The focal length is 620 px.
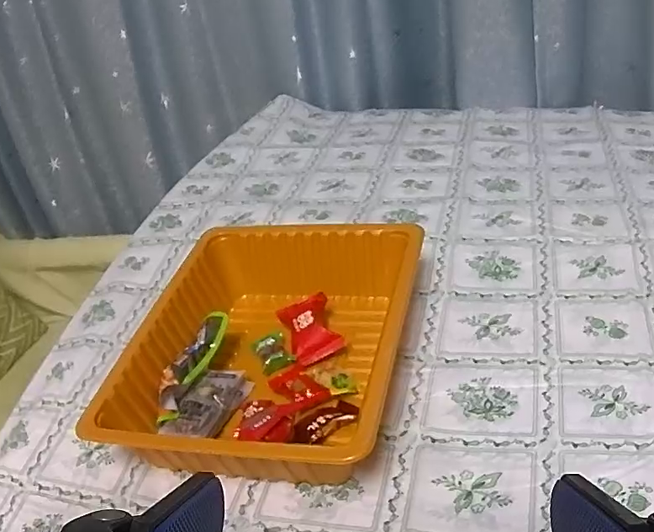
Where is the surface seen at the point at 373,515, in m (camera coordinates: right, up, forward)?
(0.029, -0.164, 0.391)

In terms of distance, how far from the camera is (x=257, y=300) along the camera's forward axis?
62.1 cm

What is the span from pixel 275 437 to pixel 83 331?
0.320 meters

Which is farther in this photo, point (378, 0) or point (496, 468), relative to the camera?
point (378, 0)

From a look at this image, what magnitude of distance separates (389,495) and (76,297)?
3.486 ft

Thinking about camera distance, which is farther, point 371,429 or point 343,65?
point 343,65

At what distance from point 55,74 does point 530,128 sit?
95.3cm

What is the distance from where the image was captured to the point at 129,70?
109.6 centimetres

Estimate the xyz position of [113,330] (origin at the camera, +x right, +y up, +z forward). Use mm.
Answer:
(-222, -63, 625)

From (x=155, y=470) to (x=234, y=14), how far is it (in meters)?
0.823

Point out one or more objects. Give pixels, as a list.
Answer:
- snacks (301, 393)
- orange tray (390, 273)

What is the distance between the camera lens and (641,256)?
0.571 m

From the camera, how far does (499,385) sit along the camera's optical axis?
1.545ft

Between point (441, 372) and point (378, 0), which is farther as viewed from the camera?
point (378, 0)

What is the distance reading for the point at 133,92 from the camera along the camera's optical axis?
44.17 inches

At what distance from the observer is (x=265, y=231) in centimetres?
60.4

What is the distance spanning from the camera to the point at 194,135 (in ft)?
3.854

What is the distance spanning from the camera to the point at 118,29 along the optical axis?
1.054 meters
